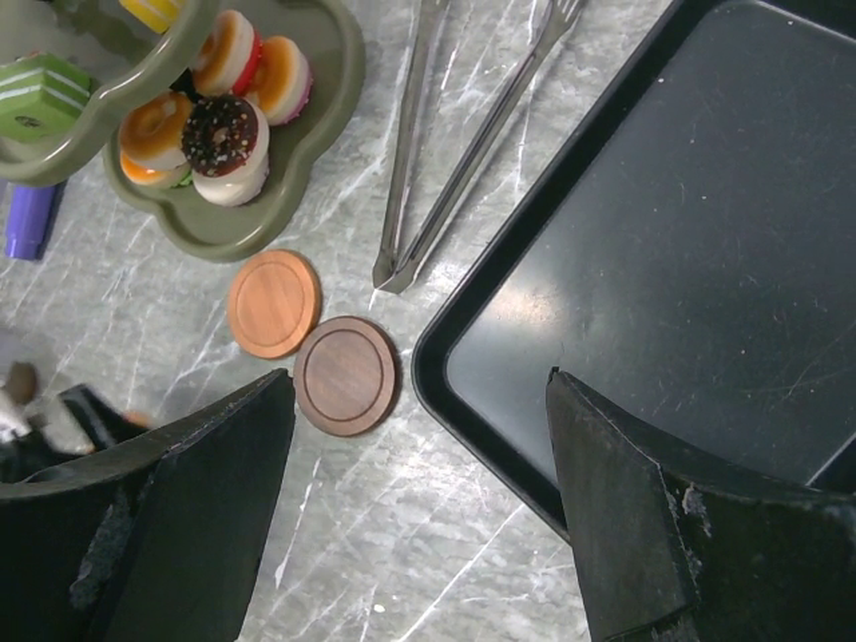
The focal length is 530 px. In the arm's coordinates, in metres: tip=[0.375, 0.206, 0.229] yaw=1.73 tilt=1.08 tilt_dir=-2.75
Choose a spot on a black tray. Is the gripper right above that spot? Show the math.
Black tray: pixel (673, 266)
Where the gripper would land: (560, 394)
Offset right in the picture ≈ 0.072 m
Offset up in the picture ≈ 0.078 m
Picture right, in the arm's axes = (cos(yaw), sin(yaw)) = (cos(1.73), sin(1.73)) = (-0.159, 0.987)
Picture up, in the arm's axes = (-sin(yaw), cos(yaw)) = (-0.987, -0.159)
Move = offset right · picture right + offset up · picture up = 0.072 · (-0.159, 0.987) + 0.078 · (-0.987, -0.159) = (-0.088, 0.059) m
Goal = tip + move = (0.375, 0.206) + (-0.088, 0.059) = (0.287, 0.265) m
Distance to move = √((-0.088)² + 0.059²) = 0.106 m
Lined up (within 0.02 m)? 0.106 ≥ 0.02, so no
